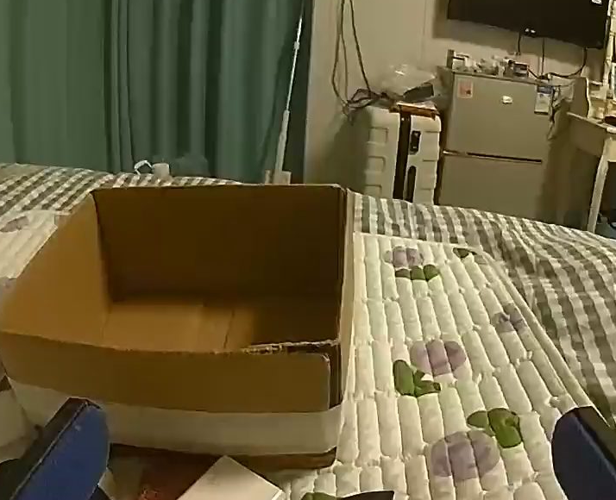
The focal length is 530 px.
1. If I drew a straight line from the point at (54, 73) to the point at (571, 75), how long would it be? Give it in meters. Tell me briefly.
roughly 2.15 meters
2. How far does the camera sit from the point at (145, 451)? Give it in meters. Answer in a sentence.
It's roughly 0.33 meters from the lens.
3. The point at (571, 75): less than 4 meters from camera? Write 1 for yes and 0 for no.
1
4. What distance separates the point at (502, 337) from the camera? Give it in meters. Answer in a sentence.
It's about 0.41 meters away.
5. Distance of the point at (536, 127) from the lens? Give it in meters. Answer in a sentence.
It's roughly 1.85 meters from the lens.
